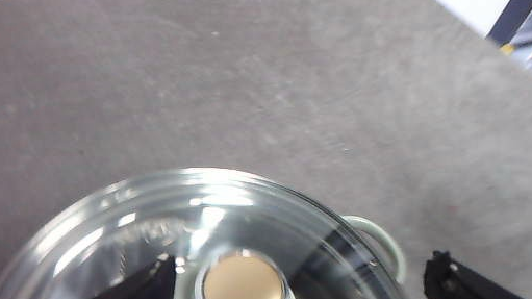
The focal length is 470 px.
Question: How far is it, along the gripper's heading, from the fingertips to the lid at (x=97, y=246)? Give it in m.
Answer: approximately 0.14 m

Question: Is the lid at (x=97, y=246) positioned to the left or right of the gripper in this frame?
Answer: left

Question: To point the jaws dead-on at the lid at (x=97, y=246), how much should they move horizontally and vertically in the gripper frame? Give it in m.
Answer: left 0.13 m / down 0.07 m

